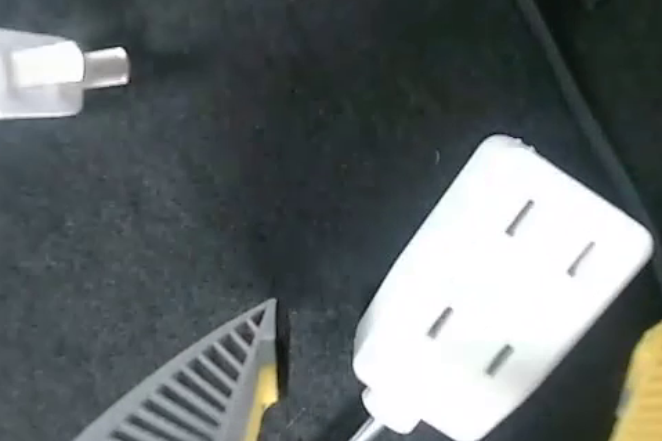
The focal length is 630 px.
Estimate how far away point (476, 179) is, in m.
0.104
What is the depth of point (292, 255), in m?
0.129
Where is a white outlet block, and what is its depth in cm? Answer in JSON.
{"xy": [521, 255], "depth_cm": 10.4}
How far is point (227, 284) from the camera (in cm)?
13.2
